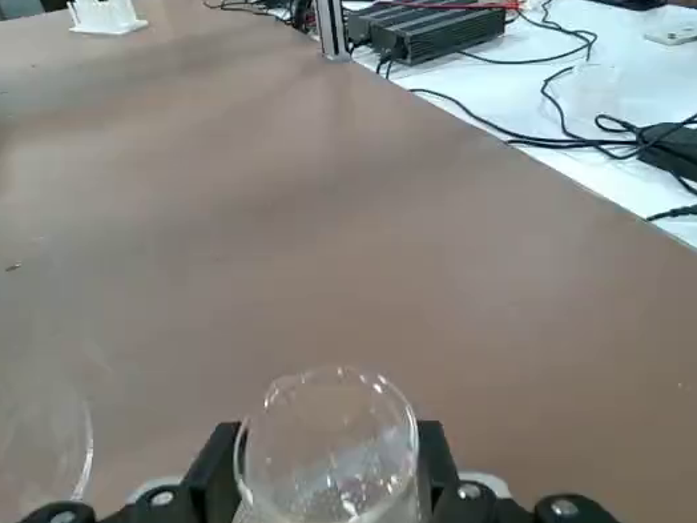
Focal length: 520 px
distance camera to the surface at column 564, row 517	3.7 inches
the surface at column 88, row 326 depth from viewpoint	18.3 inches
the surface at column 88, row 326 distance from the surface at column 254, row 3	51.1 inches
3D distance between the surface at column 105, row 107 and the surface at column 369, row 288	27.9 inches
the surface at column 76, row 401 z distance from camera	15.7 inches
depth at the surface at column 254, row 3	58.3 inches
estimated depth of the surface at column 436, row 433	5.3 inches
